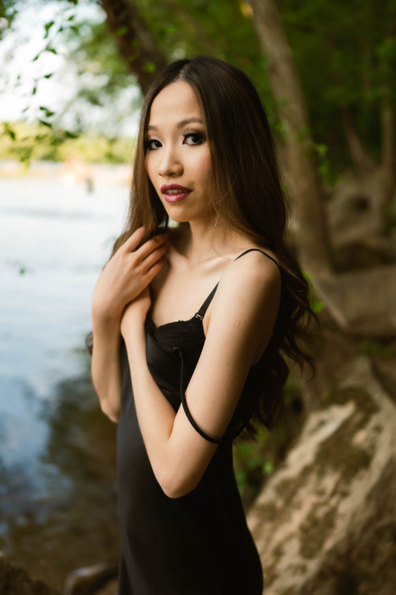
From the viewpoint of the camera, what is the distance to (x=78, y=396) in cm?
753

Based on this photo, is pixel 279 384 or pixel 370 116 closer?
pixel 279 384

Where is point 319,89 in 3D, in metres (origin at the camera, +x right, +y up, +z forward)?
(2.42, 4.14, 11.46)

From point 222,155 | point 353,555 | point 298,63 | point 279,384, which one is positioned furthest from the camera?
point 298,63

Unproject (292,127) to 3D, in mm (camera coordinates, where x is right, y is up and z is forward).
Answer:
(678, 1214, 4103)

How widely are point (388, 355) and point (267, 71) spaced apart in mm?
2980

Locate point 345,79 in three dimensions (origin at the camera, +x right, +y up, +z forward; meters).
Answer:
(2.50, 3.70, 9.76)

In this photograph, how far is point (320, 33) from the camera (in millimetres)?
7710

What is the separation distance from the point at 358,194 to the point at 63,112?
7.50 m

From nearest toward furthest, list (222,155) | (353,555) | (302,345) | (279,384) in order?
(222,155)
(279,384)
(353,555)
(302,345)

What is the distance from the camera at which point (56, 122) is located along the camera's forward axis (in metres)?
3.41

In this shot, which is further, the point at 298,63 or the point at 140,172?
the point at 298,63

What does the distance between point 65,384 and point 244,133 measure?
6942mm

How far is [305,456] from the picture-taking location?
9.59ft

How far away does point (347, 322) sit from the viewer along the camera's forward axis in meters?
5.50

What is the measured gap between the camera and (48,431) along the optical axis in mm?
6494

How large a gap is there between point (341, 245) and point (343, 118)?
526 cm

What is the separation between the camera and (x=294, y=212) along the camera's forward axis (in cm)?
453

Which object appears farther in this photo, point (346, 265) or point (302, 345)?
point (346, 265)

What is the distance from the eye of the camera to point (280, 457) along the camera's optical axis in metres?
3.99

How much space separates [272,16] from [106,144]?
1733mm

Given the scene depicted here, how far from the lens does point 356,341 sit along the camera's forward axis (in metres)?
5.65

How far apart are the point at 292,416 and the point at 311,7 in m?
5.83
